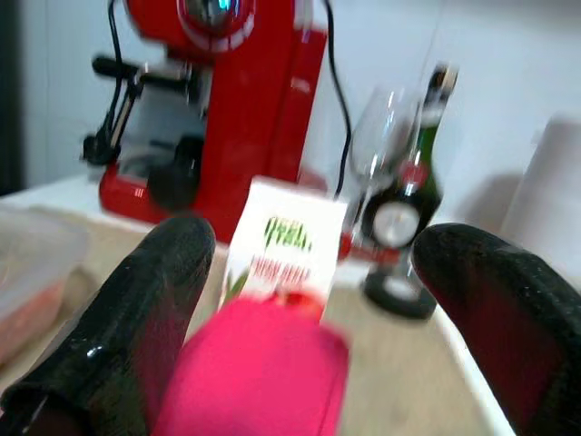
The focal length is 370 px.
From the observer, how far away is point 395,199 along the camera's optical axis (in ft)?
1.494

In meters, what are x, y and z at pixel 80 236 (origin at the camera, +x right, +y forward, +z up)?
(-0.129, 0.226, -0.014)

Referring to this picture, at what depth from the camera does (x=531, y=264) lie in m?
0.069

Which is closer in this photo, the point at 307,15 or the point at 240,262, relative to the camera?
the point at 240,262

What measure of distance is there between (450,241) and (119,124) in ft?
1.294

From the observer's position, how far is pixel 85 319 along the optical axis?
5.8cm

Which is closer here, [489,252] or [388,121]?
[489,252]

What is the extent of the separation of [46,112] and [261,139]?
43.1 cm

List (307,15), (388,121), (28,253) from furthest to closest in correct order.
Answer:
1. (388,121)
2. (307,15)
3. (28,253)

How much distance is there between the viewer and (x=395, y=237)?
0.467 m

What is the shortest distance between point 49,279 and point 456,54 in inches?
21.29

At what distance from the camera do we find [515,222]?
43.0cm

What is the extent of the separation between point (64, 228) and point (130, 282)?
201mm

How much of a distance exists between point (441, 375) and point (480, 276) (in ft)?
0.748

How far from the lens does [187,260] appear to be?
81mm

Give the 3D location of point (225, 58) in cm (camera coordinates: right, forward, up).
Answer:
(-6.1, 34.8, 14.6)

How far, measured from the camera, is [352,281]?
379 millimetres

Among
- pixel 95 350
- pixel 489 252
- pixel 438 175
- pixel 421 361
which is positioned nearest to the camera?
pixel 95 350

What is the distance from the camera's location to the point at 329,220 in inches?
9.81

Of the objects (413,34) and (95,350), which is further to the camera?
(413,34)

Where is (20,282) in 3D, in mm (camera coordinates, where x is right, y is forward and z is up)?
(-129, 175, -33)

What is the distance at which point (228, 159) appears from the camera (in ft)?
1.210

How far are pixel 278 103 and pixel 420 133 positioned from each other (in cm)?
20.8
